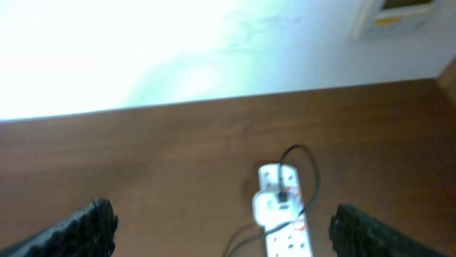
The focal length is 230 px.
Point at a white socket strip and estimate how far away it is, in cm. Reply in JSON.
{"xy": [287, 242], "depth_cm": 35.5}
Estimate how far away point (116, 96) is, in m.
0.541
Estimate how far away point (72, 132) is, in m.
0.558
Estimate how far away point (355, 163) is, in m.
0.443
